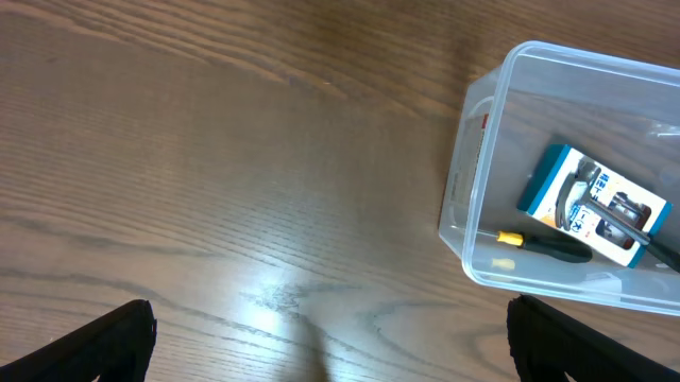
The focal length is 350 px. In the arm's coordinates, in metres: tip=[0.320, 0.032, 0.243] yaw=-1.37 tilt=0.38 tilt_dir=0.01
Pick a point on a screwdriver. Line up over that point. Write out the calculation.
Screwdriver: at (563, 248)
Where the gripper would land: (321, 203)
Gap right in the picture ≈ 0.249 m
Gap up in the picture ≈ -0.045 m
Picture right, in the arm's axes = (cos(yaw), sin(yaw)) = (cos(-1.37), sin(-1.37)) = (0.199, -0.980)
Picture up, in the arm's axes = (-sin(yaw), cos(yaw)) = (0.980, 0.199)
Move = gap right × picture right + gap up × picture up = 0.249 × (0.199, -0.980) + (-0.045) × (0.980, 0.199) = (0.005, -0.253) m
New position = tip + move = (0.320, 0.032) + (0.005, -0.253) = (0.325, -0.221) m
Distance to move = √(0.005² + (-0.253)²) = 0.253 m
Lined up before the move (within 0.02 m)? 0.253 ≥ 0.02, so no
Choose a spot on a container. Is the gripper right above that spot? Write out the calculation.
Container: at (587, 100)
Where the gripper would land: (321, 203)
Gap right in the picture ≈ 0.269 m
Gap up in the picture ≈ 0.109 m
Picture right, in the arm's axes = (cos(yaw), sin(yaw)) = (cos(-1.37), sin(-1.37)) = (0.199, -0.980)
Picture up, in the arm's axes = (-sin(yaw), cos(yaw)) = (0.980, 0.199)
Move = gap right × picture right + gap up × picture up = 0.269 × (0.199, -0.980) + 0.109 × (0.980, 0.199) = (0.160, -0.242) m
New position = tip + move = (0.320, 0.032) + (0.160, -0.242) = (0.480, -0.210) m
Distance to move = √(0.160² + (-0.242)²) = 0.290 m
Lined up (within 0.02 m)? 0.290 ≥ 0.02, so no
